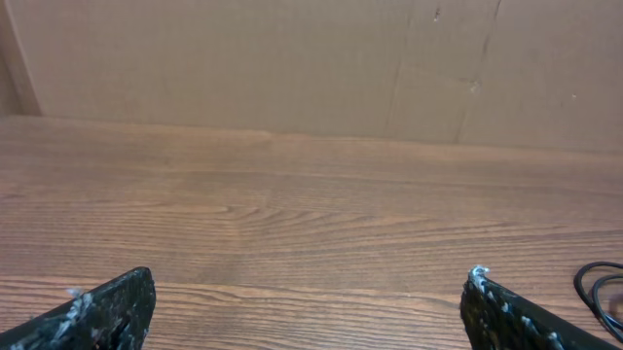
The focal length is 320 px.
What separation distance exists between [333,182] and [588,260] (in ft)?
1.042

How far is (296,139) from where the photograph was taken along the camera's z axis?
0.587 meters

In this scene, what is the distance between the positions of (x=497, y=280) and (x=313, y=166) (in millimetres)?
288

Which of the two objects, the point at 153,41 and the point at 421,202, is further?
the point at 153,41

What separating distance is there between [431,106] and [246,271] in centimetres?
47.2

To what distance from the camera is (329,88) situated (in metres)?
0.585

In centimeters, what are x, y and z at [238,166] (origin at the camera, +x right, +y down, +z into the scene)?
(-11.3, -1.4, 48.7)

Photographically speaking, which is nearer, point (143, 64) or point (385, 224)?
point (385, 224)

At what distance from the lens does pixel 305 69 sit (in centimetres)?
56.7

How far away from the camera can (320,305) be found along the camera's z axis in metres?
0.283

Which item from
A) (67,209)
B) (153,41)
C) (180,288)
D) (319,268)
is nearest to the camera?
(180,288)

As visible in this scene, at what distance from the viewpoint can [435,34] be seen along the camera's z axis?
1.769 ft

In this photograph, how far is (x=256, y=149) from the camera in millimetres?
544

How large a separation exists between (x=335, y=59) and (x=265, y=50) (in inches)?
4.87

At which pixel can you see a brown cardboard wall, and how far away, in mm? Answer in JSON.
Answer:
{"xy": [292, 68], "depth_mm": 565}

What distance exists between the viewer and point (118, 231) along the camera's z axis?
0.346 meters

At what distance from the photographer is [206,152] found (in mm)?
522

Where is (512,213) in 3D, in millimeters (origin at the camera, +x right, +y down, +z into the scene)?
(273, 52, 428)
